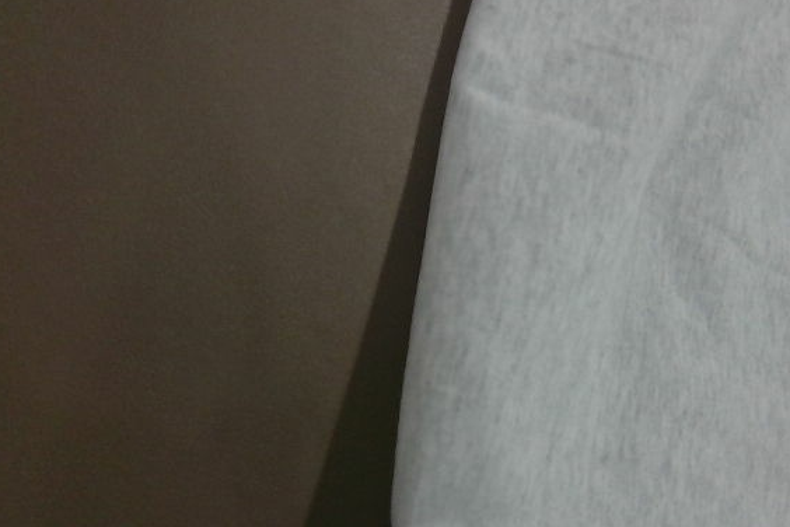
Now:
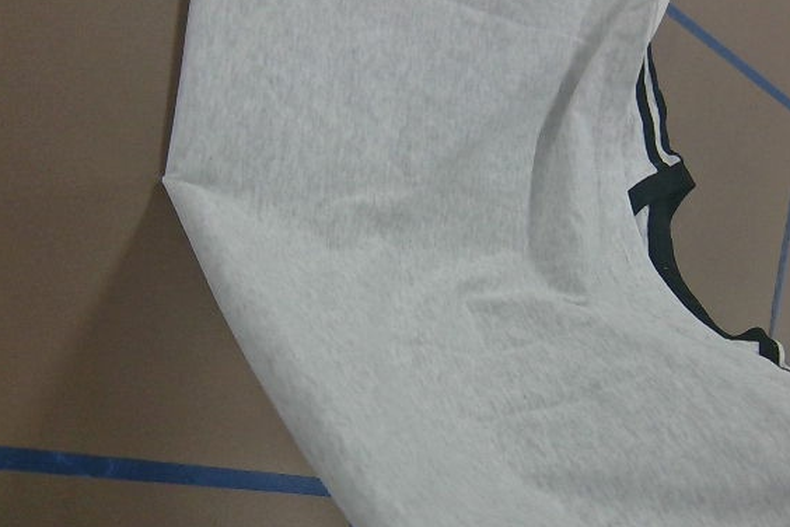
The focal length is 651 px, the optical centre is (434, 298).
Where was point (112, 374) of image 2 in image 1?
out of view
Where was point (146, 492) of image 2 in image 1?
out of view
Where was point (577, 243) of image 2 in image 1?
out of view
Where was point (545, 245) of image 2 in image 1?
out of view
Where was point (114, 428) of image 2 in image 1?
out of view
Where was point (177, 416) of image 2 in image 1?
out of view
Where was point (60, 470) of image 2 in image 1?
out of view
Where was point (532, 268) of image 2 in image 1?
out of view
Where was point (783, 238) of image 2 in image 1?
out of view
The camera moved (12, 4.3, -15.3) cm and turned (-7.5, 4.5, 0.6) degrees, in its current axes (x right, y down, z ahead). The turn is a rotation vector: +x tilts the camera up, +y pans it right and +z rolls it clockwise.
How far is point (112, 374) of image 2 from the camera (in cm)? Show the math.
Match in image 1: out of view, so can't triangulate
Depth by eye ≈ 31.0 cm
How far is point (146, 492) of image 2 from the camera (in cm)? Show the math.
Match in image 1: out of view, so can't triangulate
Depth by eye ≈ 32.1 cm
